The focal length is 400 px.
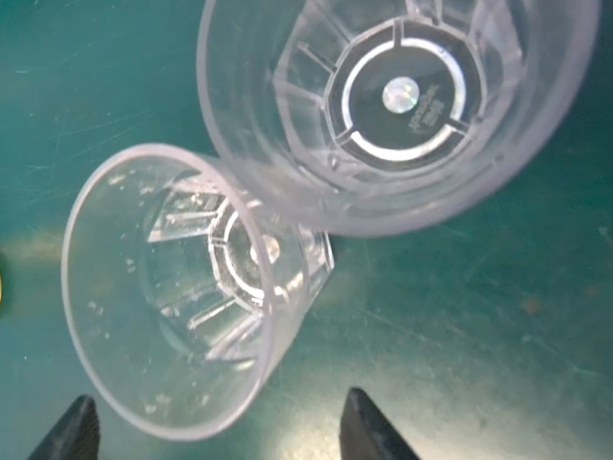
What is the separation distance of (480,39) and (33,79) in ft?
0.924

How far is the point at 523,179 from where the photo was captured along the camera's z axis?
166 millimetres

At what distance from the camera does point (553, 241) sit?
166mm

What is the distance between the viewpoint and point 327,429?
20.1 cm

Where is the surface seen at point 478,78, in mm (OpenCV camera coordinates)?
(62, -55, 166)

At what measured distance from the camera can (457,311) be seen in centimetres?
17.8

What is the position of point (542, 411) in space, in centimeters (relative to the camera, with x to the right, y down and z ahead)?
(7.9, 5.9, 17.4)

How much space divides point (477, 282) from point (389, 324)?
0.120 feet

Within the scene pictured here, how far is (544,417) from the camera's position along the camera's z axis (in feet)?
0.569

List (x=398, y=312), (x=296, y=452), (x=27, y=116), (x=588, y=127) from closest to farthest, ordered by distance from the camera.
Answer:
(x=588, y=127)
(x=398, y=312)
(x=296, y=452)
(x=27, y=116)

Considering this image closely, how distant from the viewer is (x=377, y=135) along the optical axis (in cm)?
18.0

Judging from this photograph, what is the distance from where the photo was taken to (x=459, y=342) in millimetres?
180

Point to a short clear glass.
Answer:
(178,291)

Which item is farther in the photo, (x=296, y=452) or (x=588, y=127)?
(x=296, y=452)

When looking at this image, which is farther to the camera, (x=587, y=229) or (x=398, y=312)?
(x=398, y=312)

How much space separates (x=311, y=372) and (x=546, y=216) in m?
0.111

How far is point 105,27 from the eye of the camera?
0.223m
